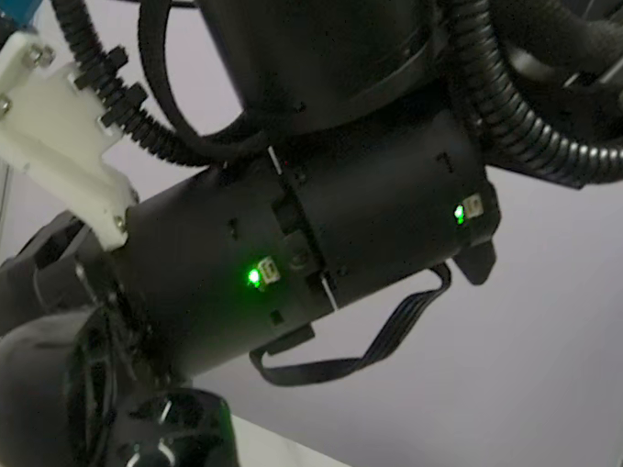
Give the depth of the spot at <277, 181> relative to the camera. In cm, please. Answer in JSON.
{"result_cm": 18.0}
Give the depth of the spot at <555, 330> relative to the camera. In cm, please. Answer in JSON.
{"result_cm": 78.7}
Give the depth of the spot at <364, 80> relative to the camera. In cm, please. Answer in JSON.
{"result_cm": 15.9}
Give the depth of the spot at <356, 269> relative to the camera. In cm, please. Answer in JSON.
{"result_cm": 18.4}
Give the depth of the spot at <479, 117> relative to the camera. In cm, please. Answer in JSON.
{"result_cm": 17.8}
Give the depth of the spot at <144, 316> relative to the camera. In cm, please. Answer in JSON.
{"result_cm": 17.7}
